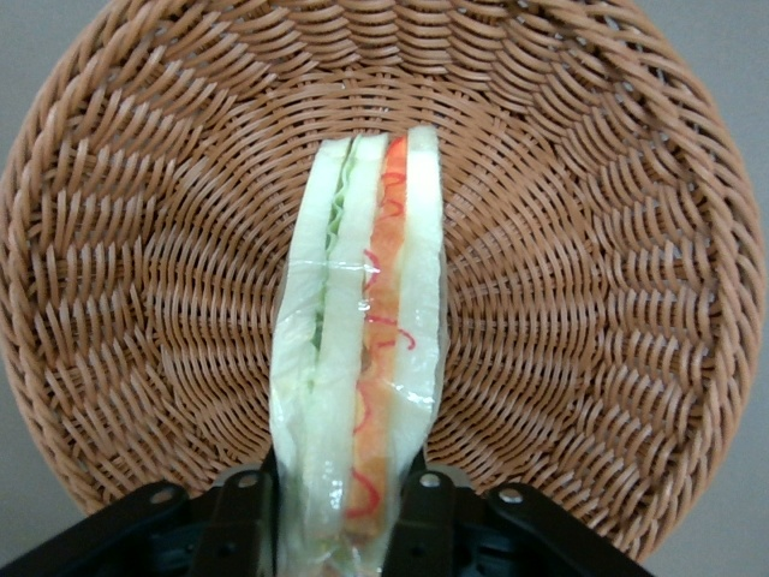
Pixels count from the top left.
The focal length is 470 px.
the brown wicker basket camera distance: 207 mm
